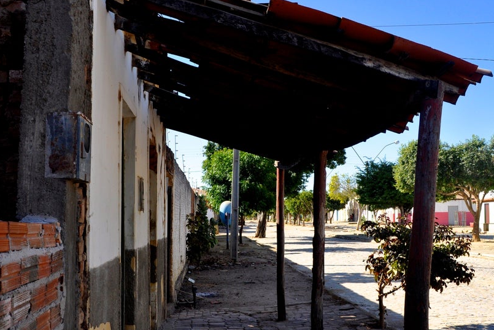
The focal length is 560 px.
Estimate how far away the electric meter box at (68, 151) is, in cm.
303.5
